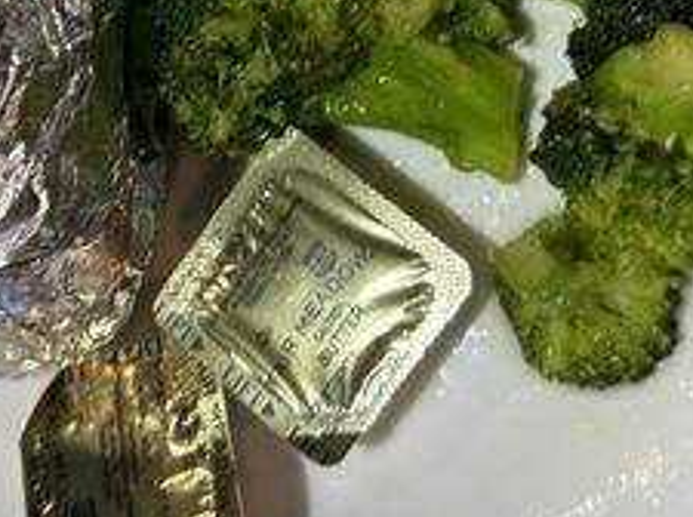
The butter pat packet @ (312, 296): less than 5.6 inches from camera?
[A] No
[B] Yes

[A] No

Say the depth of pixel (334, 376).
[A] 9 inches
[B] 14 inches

[B] 14 inches

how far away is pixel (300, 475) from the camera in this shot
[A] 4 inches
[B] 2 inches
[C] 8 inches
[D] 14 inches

[D] 14 inches

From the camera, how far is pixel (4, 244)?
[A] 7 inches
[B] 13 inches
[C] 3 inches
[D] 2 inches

[B] 13 inches

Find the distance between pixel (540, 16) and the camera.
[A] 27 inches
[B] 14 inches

[B] 14 inches

